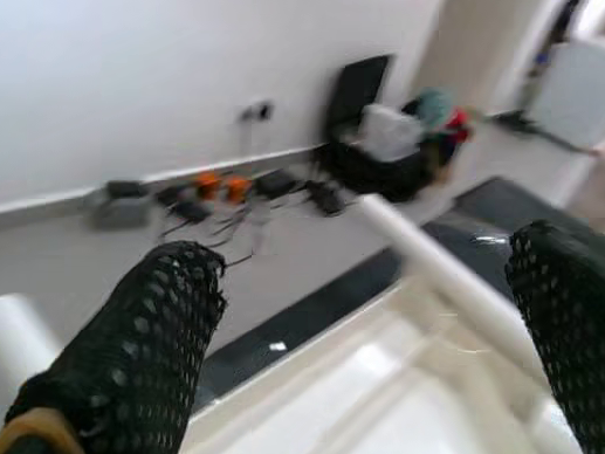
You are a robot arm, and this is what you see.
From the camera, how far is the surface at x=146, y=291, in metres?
0.076 metres.
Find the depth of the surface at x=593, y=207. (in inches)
Looks like 36.9 inches.
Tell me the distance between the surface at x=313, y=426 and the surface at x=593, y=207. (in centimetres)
roughly 91.0 centimetres
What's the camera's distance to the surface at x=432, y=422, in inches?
It's about 11.4 inches away.
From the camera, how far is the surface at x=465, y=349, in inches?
Looks like 12.0 inches.
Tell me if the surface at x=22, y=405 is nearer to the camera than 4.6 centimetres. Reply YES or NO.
NO
